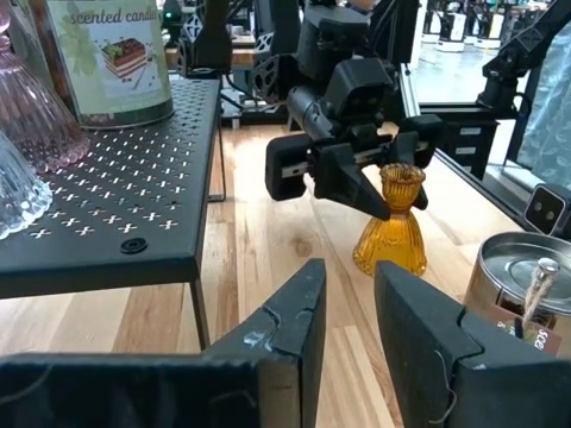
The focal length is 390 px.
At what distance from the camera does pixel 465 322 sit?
0.219ft

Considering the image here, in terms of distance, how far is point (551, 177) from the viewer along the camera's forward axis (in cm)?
172.9

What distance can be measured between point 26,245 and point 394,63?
683 mm

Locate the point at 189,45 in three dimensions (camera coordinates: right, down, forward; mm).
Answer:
(-149, -264, 619)

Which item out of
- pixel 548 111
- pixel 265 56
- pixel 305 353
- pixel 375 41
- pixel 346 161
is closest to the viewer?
pixel 305 353

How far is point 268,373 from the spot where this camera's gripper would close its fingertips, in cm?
7.5

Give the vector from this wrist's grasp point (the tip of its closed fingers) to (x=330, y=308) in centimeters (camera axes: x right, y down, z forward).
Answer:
(1.7, 5.7, 20.3)

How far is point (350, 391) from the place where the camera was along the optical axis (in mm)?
243

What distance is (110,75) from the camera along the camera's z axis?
265 millimetres

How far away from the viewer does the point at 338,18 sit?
14.18 inches

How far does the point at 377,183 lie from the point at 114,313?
0.307 metres

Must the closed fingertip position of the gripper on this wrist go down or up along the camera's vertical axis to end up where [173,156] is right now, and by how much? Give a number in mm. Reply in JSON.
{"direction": "up", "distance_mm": 54}

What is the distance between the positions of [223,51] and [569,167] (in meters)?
1.715

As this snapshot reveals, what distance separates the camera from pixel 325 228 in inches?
16.47

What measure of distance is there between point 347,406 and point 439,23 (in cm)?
430.9

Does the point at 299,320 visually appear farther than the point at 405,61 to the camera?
No

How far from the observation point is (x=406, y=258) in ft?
1.097

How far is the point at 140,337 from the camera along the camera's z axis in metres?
0.292

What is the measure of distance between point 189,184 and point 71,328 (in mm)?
182

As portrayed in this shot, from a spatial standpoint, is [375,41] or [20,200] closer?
[20,200]

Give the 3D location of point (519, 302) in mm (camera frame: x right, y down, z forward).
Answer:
(124, 47, 193)

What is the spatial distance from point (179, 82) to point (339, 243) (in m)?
0.238

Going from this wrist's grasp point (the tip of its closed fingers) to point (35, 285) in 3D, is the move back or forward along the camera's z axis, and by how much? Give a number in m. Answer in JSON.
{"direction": "forward", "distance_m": 0.036}

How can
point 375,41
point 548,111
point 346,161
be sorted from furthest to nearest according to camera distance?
1. point 548,111
2. point 375,41
3. point 346,161

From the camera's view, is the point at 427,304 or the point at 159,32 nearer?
the point at 427,304

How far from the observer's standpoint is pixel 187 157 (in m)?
0.230

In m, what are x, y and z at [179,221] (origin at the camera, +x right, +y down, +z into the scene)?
(-0.045, 0.003, 0.167)
